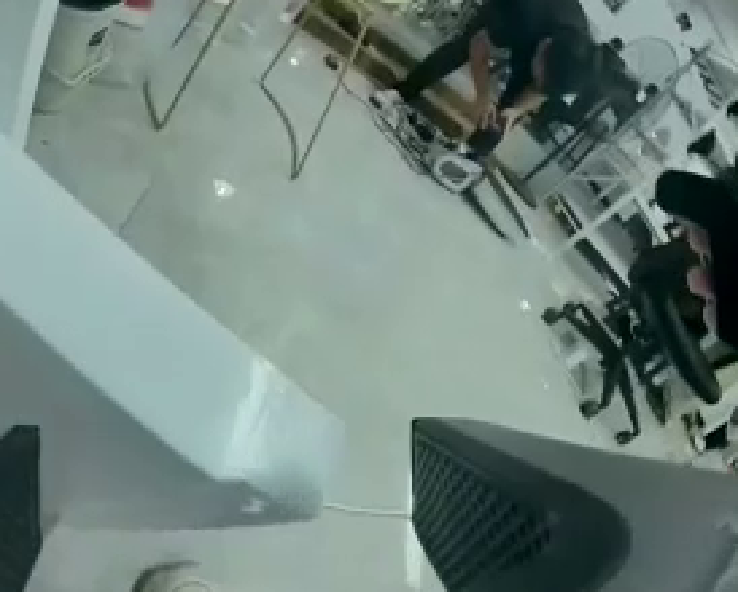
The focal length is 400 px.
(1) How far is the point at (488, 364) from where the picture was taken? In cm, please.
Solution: 119.4 cm
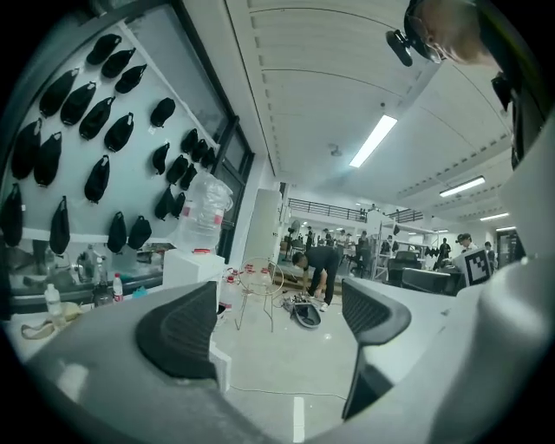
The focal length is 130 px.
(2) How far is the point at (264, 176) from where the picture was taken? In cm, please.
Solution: 267.2 cm
